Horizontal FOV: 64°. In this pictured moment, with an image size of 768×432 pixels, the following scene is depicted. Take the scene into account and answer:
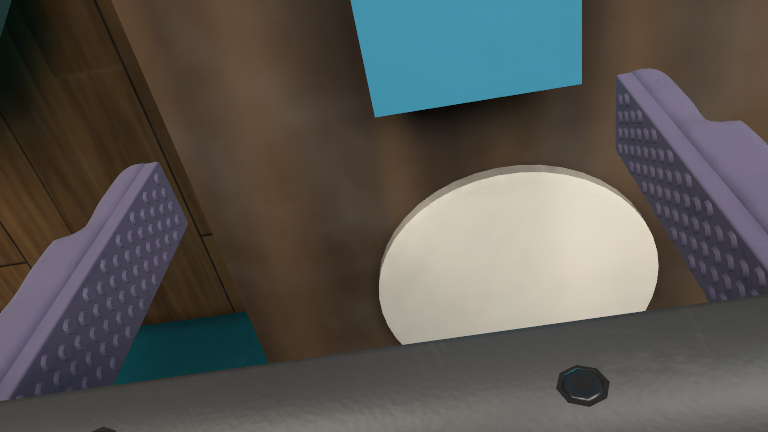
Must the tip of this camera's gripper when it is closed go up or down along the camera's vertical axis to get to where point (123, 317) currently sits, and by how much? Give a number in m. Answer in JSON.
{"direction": "down", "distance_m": 0.036}

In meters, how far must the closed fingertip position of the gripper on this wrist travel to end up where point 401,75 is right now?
0.034

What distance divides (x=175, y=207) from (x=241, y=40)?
6.6cm

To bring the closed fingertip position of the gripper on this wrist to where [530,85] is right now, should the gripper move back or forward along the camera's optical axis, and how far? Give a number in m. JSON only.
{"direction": "forward", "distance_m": 0.024}

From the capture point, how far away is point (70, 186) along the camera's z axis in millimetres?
1199

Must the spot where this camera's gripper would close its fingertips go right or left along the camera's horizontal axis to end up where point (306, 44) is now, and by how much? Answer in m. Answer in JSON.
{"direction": "left", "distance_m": 0.025}

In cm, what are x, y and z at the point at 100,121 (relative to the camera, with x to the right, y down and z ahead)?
(-51.6, -17.2, 111.9)

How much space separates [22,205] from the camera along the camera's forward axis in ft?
4.023

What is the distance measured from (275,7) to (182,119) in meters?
0.052

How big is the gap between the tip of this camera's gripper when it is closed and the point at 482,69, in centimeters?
4.4

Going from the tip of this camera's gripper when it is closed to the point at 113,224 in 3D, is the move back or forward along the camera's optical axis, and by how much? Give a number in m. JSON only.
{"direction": "back", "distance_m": 0.021}

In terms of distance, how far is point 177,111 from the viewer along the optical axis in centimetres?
20.9

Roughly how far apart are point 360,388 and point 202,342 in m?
1.346

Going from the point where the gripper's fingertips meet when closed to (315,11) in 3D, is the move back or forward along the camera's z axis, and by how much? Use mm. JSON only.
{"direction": "forward", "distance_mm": 37}

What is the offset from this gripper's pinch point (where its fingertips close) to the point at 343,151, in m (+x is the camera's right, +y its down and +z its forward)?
(-0.014, -0.008, 0.065)

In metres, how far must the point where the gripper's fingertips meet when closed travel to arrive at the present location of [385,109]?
0.033

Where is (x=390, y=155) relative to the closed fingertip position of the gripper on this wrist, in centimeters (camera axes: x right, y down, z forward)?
(0.2, -0.6, 6.6)

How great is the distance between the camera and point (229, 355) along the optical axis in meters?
1.279

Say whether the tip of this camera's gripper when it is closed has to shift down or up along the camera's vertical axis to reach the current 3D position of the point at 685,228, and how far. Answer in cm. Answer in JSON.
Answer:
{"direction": "down", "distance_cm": 1.7}

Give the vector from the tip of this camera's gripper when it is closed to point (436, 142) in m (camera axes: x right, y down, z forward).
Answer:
(0.018, -0.011, 0.063)
